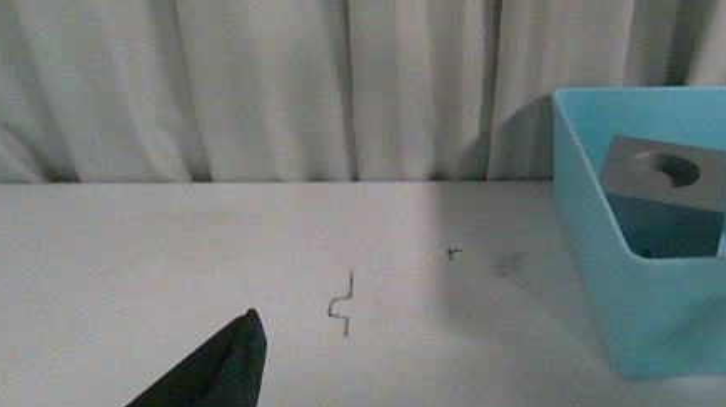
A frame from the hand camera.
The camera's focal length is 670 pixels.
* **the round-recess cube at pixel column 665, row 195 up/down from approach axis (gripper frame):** down: 168 mm
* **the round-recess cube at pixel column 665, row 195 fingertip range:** 379 mm
